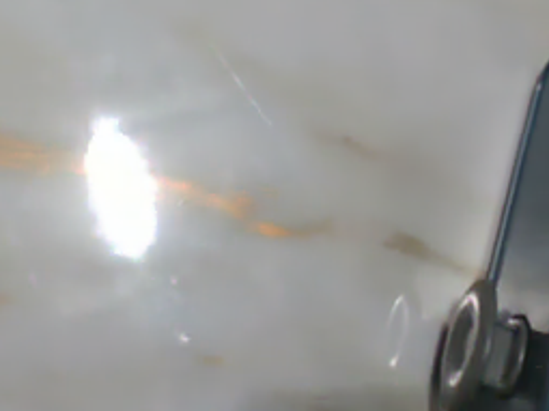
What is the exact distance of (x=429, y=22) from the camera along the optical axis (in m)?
0.34

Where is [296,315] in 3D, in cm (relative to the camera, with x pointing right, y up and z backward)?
(0.7, -3.6, -32.1)

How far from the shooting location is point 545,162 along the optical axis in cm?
30.1

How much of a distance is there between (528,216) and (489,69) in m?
0.06

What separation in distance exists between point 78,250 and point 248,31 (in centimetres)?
9.3

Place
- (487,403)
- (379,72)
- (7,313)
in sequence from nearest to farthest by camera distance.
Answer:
(487,403) < (7,313) < (379,72)

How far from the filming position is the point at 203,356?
31.6 centimetres

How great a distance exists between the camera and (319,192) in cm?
32.6

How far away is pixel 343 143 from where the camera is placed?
329 mm

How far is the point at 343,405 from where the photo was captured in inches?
12.55

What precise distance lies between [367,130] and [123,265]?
0.306ft

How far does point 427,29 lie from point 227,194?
0.294 feet

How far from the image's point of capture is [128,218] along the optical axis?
0.32 meters

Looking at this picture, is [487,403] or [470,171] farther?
[470,171]

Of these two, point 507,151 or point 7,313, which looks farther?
point 507,151

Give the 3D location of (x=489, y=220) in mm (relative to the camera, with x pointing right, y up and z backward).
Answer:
(73, -5, -331)

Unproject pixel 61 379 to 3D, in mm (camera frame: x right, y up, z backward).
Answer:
(-69, -56, -311)

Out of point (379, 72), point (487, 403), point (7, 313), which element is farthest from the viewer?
point (379, 72)

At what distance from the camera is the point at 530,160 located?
317 millimetres

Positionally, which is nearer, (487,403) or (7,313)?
(487,403)

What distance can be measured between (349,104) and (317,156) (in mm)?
21

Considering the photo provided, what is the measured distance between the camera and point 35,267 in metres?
0.32

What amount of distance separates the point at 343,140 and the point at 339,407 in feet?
0.29
